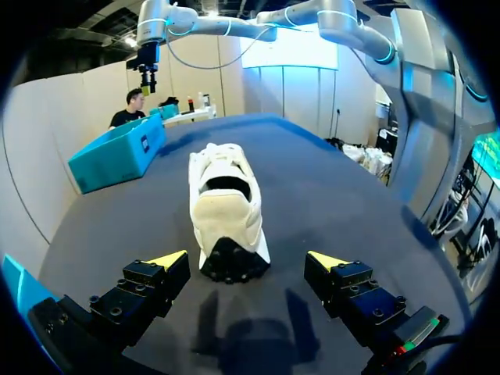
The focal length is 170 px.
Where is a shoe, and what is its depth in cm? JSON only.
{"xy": [226, 199], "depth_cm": 13.5}
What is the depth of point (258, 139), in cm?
59.1
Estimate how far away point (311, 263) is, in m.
0.098
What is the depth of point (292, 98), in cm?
194.1
